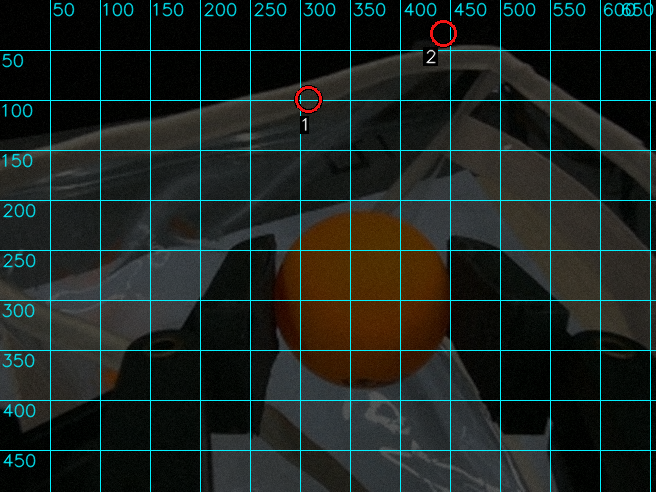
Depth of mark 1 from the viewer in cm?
It's 15.9 centimeters away.

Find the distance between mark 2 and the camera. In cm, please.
I'd say 125.3 centimeters.

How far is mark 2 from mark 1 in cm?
Somewhere around 126.9 centimeters.

